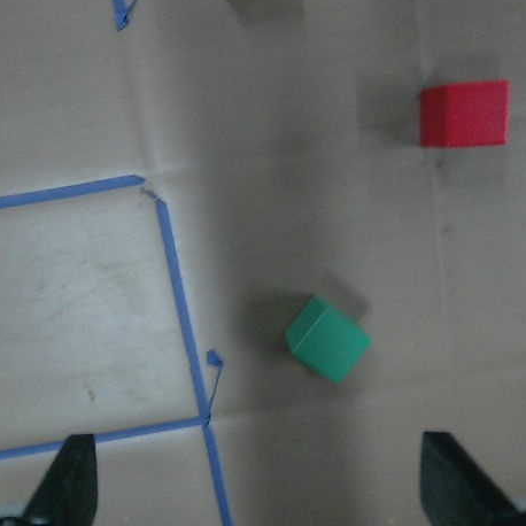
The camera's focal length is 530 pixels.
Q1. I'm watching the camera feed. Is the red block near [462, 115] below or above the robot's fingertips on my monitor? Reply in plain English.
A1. In the photo, the red block near [462, 115] is above the robot's fingertips.

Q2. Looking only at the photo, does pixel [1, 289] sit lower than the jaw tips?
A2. No.

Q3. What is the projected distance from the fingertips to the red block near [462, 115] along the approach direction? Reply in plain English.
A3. Measured along the approach axis, the fingertips are short of the red block near [462, 115] by 0.264m.

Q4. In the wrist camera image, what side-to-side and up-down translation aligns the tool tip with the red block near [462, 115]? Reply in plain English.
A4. The gripper is lined up with the red block near [462, 115] once it moves 0.169m to the right and 0.133m up.

